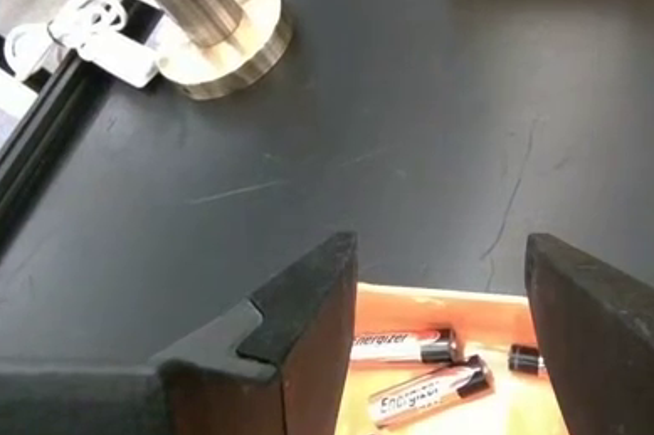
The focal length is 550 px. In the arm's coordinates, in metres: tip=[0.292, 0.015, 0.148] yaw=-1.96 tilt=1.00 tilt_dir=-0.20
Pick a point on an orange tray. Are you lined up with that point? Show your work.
Orange tray: at (498, 429)
Spot straight below the gripper: (523, 416)
Gap right in the picture ≈ -0.011 m
Gap up in the picture ≈ -0.005 m
Picture right, in the arm's axes = (cos(yaw), sin(yaw)) = (cos(-1.96), sin(-1.96)) = (-0.379, -0.925)
Picture up, in the arm's axes = (-sin(yaw), cos(yaw)) = (0.925, -0.379)
Move = gap right * picture right + gap up * picture up = -0.011 * (-0.379, -0.925) + (-0.005) * (0.925, -0.379) = (0.000, 0.012) m
Target = tip + move = (0.292, 0.015) + (0.000, 0.012) = (0.292, 0.027) m
Distance to move = sqrt(0.000^2 + 0.012^2) = 0.012 m
Lined up (within 0.02 m)? 0.012 < 0.02, so yes
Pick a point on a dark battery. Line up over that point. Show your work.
Dark battery: at (525, 355)
Spot straight below the gripper: (523, 416)
Gap right in the picture ≈ 0.005 m
Gap up in the picture ≈ 0.022 m
Picture right, in the arm's axes = (cos(yaw), sin(yaw)) = (cos(-1.96), sin(-1.96)) = (-0.379, -0.925)
Picture up, in the arm's axes = (-sin(yaw), cos(yaw)) = (0.925, -0.379)
Move = gap right * picture right + gap up * picture up = 0.005 * (-0.379, -0.925) + 0.022 * (0.925, -0.379) = (0.018, -0.013) m
Target = tip + move = (0.292, 0.015) + (0.018, -0.013) = (0.310, 0.002) m
Distance to move = sqrt(0.018^2 + (-0.013)^2) = 0.022 m
Lined up before the move (within 0.02 m)? 0.022 >= 0.02, so no
